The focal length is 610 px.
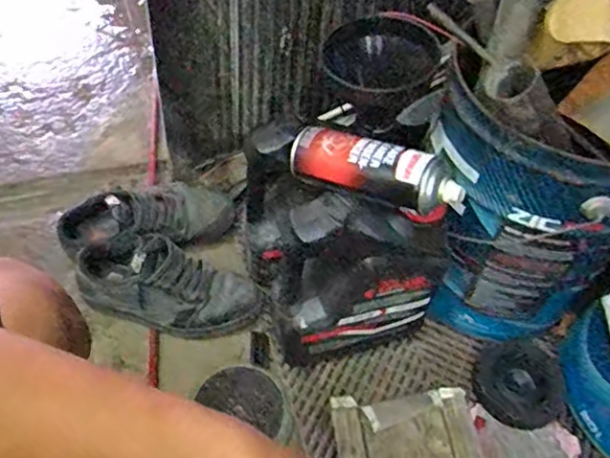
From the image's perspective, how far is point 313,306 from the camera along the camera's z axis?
2.540ft

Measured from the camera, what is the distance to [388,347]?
888 millimetres

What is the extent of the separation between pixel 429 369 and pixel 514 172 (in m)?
0.338

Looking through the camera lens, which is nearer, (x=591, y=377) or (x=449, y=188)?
(x=449, y=188)

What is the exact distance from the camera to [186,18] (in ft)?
2.679

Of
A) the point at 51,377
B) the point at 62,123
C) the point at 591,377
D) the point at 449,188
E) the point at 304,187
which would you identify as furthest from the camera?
the point at 62,123

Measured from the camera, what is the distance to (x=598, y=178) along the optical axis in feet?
2.031

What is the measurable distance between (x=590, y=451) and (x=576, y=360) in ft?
0.397

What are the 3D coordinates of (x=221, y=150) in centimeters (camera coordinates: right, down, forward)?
(-13.9, -13.0, 100.8)

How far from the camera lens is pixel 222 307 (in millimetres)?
858

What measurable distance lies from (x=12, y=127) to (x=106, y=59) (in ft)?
0.831

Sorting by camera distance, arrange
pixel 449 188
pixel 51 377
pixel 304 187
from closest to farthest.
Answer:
pixel 51 377, pixel 449 188, pixel 304 187

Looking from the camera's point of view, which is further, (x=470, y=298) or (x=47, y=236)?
(x=47, y=236)

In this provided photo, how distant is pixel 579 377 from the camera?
2.612 ft

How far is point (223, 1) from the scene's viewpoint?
81.6cm

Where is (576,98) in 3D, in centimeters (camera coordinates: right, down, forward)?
(29.4, -14.2, 67.8)

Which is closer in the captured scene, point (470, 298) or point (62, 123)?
point (470, 298)

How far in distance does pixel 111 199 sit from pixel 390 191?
44.8cm

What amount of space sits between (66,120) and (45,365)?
0.946 metres

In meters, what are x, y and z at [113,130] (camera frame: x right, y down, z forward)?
(-0.365, -0.187, 1.139)

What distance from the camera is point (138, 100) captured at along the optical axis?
47.09 inches

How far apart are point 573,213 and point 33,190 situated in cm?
85.4

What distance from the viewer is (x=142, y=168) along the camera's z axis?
42.83 inches
